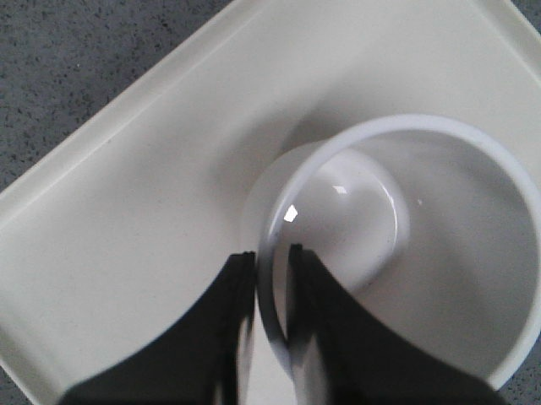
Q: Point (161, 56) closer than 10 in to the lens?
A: Yes
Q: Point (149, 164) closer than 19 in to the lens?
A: Yes
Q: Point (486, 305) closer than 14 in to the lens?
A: Yes
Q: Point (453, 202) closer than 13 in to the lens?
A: Yes
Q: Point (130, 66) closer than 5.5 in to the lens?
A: No
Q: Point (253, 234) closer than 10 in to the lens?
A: Yes
